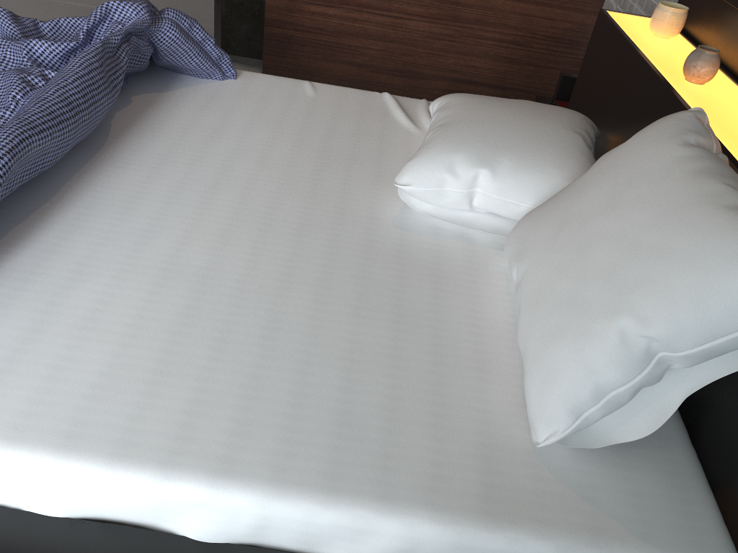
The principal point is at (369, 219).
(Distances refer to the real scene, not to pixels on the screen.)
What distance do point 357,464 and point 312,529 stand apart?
100mm

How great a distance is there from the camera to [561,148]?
140 cm

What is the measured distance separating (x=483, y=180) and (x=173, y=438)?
0.80 meters

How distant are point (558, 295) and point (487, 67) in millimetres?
2242

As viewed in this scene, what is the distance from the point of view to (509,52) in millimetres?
2982

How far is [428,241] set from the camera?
4.45 feet

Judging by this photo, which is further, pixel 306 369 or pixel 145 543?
pixel 306 369

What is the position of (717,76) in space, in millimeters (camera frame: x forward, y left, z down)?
(1505, -824, -339)

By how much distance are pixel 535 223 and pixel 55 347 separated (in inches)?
32.6

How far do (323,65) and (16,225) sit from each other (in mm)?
2080

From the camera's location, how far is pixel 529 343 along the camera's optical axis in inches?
38.3

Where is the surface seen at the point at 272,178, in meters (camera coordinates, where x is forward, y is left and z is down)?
(1.48, 0.23, -0.10)

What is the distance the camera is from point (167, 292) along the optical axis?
111 centimetres

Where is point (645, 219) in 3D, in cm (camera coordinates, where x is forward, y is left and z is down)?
(93, -40, 0)

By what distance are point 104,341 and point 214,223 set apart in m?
0.37

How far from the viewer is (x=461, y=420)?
965 mm

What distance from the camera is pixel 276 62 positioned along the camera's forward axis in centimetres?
310

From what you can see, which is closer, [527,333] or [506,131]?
[527,333]

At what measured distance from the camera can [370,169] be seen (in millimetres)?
1585

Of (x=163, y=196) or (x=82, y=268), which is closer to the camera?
(x=82, y=268)

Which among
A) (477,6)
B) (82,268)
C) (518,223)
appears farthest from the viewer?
(477,6)

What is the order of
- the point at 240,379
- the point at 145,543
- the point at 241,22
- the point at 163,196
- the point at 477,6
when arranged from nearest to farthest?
the point at 145,543 < the point at 240,379 < the point at 163,196 < the point at 477,6 < the point at 241,22

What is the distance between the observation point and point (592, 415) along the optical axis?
902 millimetres
